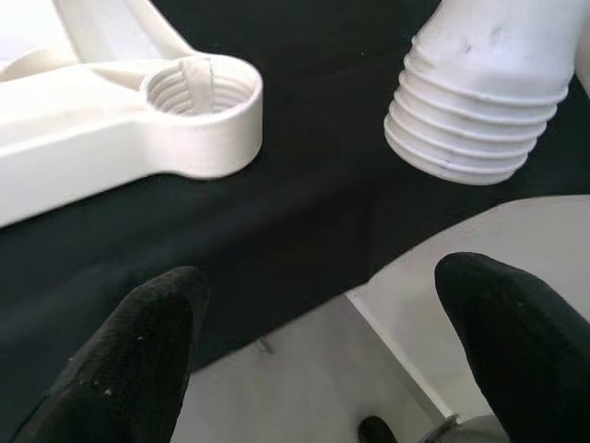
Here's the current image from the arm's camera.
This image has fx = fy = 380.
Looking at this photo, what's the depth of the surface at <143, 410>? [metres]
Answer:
about 0.065 meters
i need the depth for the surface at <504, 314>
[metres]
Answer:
about 0.074 meters
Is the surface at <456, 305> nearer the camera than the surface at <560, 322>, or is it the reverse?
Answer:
the surface at <560, 322>
